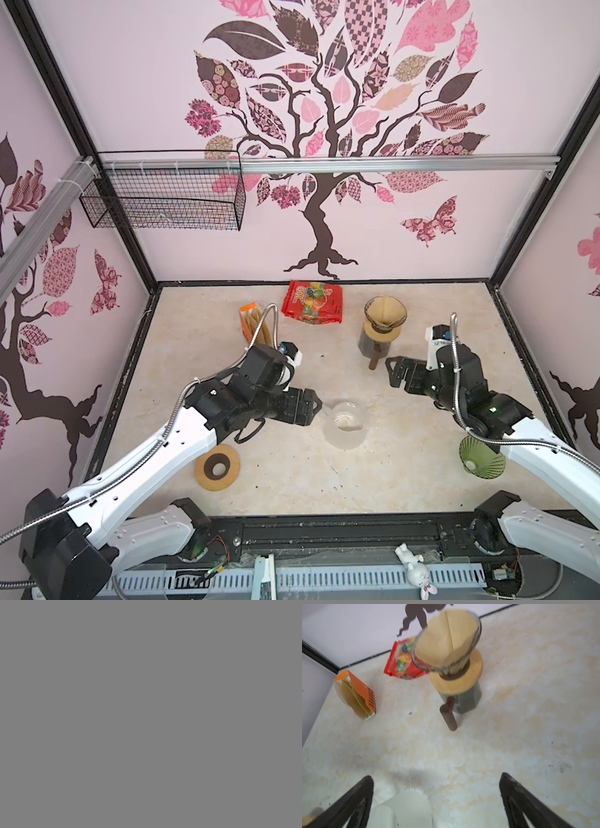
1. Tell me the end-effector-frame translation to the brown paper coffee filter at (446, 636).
Right by 0.8 inches, up by 3.5 inches, forward by 7.2 inches.
